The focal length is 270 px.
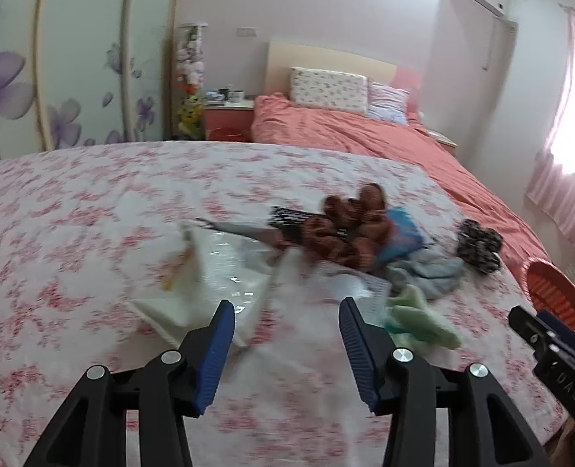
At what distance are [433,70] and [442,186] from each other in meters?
1.877

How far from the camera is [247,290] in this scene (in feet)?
0.651

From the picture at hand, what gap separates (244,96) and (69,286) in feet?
7.804

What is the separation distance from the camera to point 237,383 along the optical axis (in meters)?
0.159

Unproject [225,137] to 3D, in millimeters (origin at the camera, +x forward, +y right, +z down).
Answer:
(1997, -495, -767)

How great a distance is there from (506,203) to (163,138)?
360.0 cm

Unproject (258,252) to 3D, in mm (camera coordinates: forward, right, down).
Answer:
(235, -26, 16)

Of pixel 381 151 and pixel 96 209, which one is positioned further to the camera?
pixel 381 151

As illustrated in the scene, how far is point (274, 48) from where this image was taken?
1.893m

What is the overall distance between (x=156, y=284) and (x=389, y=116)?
2384mm

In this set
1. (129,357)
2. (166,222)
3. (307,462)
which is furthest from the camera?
(166,222)

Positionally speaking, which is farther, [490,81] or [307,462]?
[490,81]

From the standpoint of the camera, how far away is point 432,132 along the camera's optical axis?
7.818 ft

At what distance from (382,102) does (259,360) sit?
2.460m

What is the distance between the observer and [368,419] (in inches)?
5.74

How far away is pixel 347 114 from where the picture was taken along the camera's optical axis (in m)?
2.009

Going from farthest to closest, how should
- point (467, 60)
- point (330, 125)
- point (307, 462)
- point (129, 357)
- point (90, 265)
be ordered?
point (467, 60) > point (330, 125) > point (90, 265) > point (129, 357) > point (307, 462)

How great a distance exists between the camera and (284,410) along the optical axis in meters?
0.148

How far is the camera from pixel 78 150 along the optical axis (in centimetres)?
43.6

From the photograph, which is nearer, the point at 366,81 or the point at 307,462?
the point at 307,462

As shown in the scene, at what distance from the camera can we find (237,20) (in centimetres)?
175.2

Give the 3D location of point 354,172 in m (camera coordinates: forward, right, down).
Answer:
(0.458, 0.120, -0.110)

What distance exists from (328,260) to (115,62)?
1.724 meters
